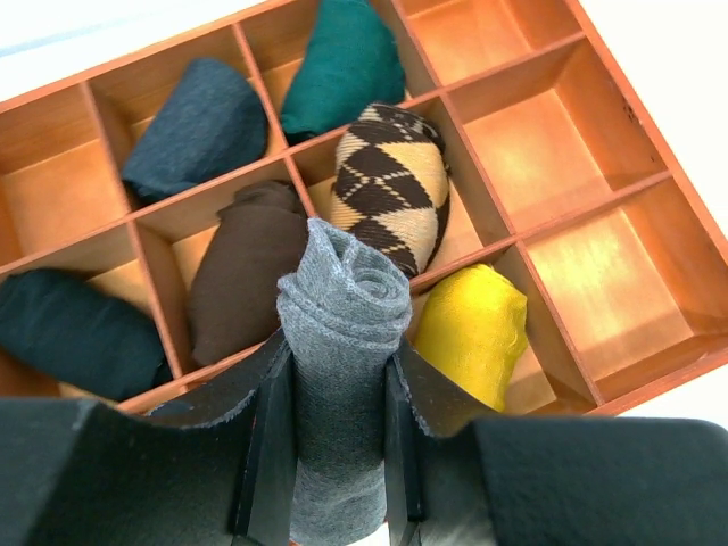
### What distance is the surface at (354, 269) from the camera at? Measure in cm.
Estimated at 12.3 centimeters.

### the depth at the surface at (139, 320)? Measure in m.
About 0.215 meters.

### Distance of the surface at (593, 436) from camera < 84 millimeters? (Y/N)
Y

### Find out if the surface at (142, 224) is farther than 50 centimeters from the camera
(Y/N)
N

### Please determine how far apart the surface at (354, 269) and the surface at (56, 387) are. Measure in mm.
Just about 198 millimeters.

